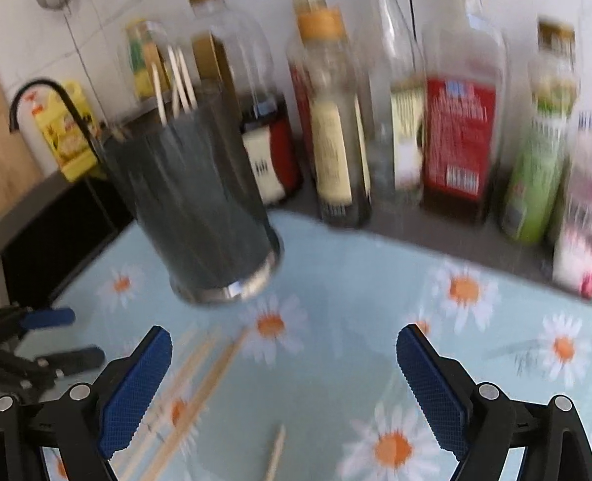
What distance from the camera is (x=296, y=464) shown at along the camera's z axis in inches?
6.00

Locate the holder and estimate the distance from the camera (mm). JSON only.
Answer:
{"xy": [202, 205], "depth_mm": 198}

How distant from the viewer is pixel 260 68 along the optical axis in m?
0.258

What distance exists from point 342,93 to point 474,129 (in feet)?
0.366

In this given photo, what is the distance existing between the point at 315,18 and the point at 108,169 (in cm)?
17.9

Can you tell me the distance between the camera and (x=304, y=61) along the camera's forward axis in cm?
20.8

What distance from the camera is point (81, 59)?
0.548 m

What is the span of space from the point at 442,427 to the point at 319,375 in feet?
0.446

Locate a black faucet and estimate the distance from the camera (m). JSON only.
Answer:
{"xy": [71, 106], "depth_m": 0.477}

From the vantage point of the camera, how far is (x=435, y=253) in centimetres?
25.3

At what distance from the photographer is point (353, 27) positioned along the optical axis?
249mm

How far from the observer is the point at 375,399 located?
0.577ft

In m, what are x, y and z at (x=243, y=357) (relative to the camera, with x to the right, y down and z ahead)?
(-0.039, 0.089, 0.216)

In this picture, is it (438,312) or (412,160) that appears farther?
(412,160)

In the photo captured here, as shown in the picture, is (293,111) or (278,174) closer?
(278,174)

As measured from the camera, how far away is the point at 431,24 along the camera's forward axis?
186 millimetres

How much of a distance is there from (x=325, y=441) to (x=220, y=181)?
184 mm

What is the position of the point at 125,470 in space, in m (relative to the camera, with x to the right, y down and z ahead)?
(-0.124, 0.172, 0.151)

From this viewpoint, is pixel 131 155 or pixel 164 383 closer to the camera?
pixel 131 155
